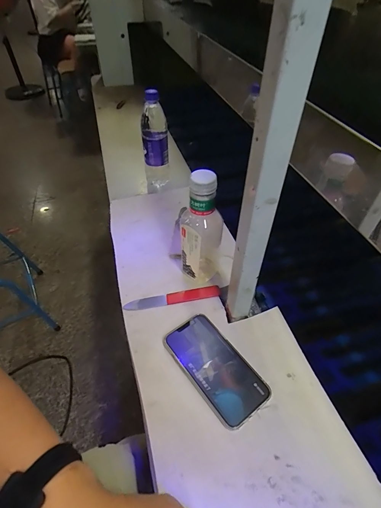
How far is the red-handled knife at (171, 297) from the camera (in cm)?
52.5
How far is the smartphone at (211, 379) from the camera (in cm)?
43.8
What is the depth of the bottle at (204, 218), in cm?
50.1
